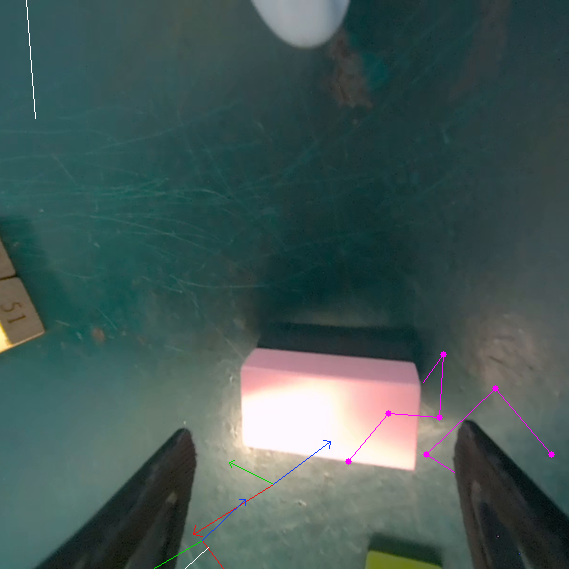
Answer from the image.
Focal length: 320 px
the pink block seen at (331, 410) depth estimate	0.108 m.
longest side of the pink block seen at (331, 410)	0.059 m.
